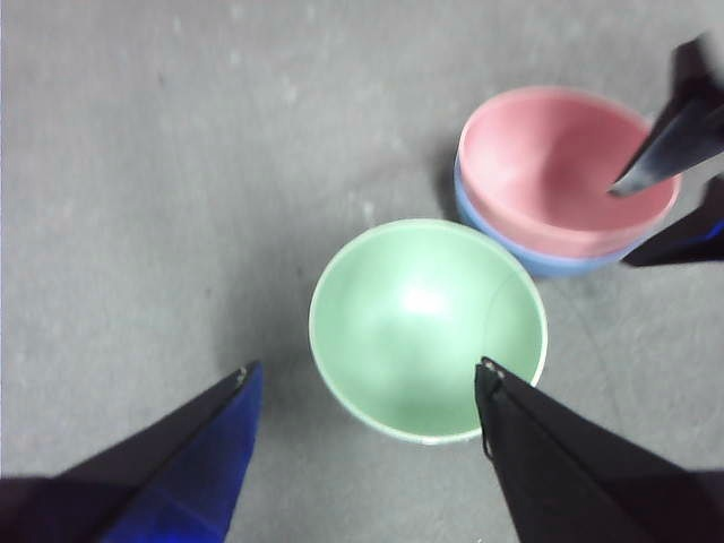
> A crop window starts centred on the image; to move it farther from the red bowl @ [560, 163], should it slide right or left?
left
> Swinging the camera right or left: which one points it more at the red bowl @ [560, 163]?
right
